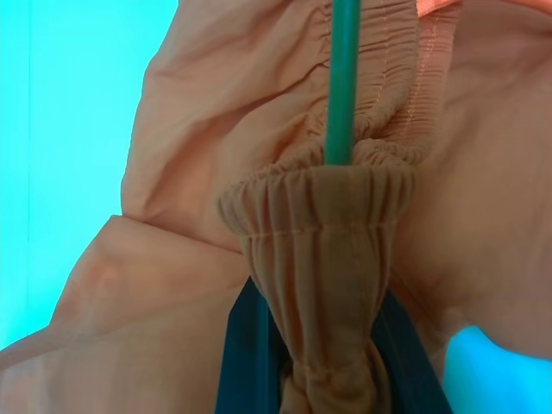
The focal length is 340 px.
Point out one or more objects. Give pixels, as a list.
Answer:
- thin wire hanger [341, 86]

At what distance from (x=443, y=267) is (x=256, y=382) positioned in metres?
0.058

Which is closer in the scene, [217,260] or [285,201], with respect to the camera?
[285,201]

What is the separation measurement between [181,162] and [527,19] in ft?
0.355

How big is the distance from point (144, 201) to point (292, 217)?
73 mm

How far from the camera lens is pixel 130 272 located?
0.109 m

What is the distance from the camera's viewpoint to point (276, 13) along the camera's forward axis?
97mm

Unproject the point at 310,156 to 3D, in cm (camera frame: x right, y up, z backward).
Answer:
(0.7, 1.0, -6.7)

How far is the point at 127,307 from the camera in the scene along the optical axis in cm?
10.5

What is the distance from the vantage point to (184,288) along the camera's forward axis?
10.3 cm

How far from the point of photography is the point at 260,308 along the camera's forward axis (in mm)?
67

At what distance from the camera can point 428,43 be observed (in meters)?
0.091

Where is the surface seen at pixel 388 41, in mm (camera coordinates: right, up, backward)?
(29, 43, -87)

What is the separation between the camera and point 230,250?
0.102 m

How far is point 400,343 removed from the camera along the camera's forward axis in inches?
2.44

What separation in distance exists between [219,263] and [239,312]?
1.38 inches

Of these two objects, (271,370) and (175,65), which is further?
(175,65)
